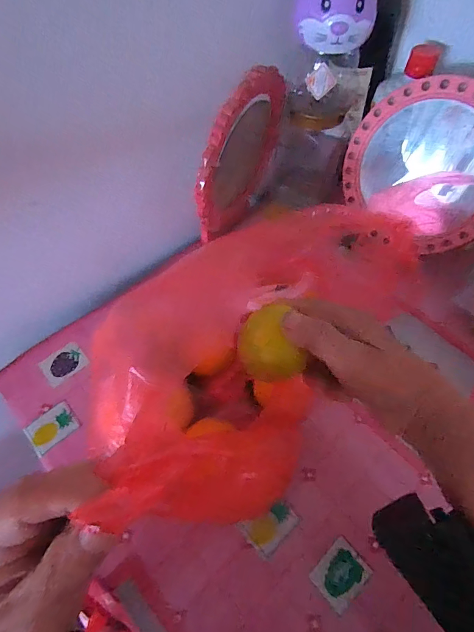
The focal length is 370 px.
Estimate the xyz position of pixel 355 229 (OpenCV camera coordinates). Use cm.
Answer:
(15.1, -11.0, 47.0)

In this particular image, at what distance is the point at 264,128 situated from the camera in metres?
0.44

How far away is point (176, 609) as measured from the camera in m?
0.29

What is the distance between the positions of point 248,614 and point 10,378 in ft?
1.03

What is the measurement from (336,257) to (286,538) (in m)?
0.33

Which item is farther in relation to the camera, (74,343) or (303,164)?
(303,164)

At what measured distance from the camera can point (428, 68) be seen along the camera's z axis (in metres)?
0.40

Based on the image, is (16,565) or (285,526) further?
(285,526)

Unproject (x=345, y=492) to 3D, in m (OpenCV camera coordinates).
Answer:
(0.097, 0.158, 0.332)

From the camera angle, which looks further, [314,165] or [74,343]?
[314,165]

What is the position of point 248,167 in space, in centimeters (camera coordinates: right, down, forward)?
(1.5, -18.6, 46.3)

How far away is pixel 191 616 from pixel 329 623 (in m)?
0.11

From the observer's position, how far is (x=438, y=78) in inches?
14.44

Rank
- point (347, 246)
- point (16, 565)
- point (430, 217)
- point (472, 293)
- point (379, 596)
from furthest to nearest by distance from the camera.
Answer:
point (430, 217) → point (347, 246) → point (472, 293) → point (379, 596) → point (16, 565)

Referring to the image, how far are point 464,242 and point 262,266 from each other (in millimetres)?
237

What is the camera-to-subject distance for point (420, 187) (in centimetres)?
56.2

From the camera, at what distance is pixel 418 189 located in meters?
0.56

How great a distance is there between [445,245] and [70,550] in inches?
17.33

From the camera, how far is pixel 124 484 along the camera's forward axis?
0.16 meters

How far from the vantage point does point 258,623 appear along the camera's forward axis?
0.29 metres

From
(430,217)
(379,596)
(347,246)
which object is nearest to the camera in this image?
(379,596)

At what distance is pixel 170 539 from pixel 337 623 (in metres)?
0.15

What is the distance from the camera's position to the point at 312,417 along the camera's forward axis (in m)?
0.36
